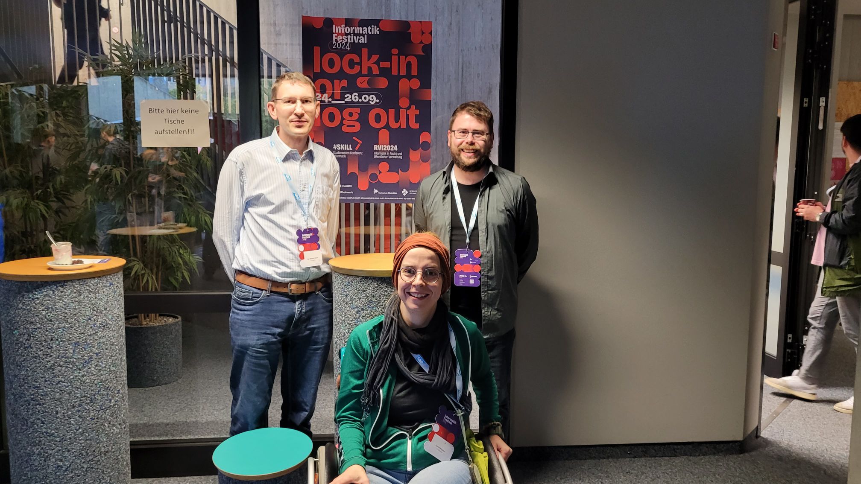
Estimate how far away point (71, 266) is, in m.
2.28
